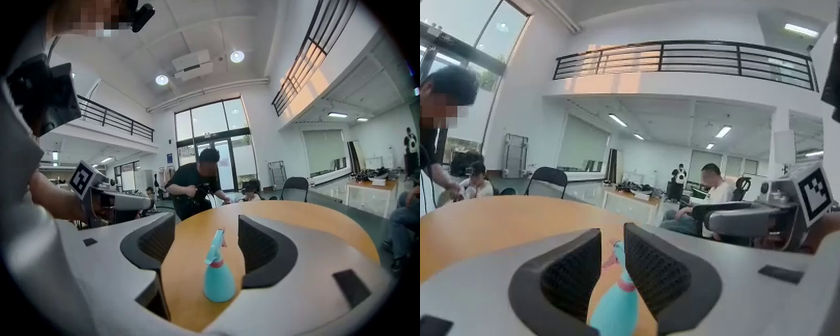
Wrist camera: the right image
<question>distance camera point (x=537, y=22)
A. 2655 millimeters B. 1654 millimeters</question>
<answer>A. 2655 millimeters</answer>
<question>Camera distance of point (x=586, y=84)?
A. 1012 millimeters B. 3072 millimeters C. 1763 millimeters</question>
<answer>B. 3072 millimeters</answer>
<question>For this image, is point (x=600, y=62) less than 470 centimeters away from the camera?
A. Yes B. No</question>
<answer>A. Yes</answer>
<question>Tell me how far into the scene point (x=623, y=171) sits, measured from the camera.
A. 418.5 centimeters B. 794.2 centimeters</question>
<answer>B. 794.2 centimeters</answer>
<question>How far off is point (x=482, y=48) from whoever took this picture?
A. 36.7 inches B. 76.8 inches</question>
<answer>B. 76.8 inches</answer>
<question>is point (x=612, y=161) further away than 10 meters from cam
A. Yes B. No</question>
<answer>B. No</answer>
